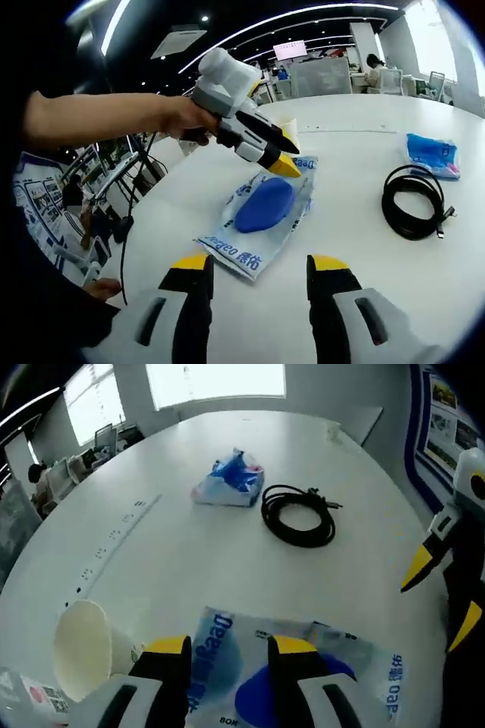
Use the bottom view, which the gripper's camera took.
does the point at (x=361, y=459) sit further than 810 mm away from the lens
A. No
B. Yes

A

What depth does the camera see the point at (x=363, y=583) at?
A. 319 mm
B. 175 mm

B

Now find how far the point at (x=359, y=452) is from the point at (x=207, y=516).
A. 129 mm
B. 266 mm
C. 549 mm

C

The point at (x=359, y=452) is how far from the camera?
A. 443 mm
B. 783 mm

A

